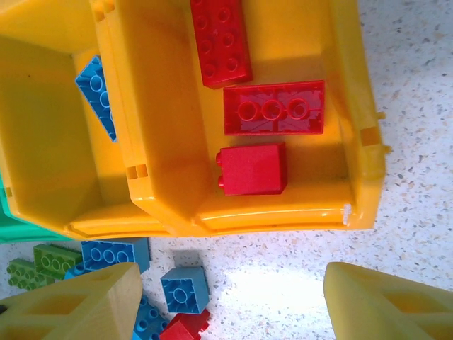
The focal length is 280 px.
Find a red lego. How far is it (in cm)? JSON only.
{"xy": [221, 35], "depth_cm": 18.2}
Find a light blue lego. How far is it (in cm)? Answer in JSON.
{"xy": [185, 285], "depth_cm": 23.2}
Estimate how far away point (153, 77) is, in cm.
16.1
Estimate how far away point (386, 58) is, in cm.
17.1
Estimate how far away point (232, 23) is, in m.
0.179
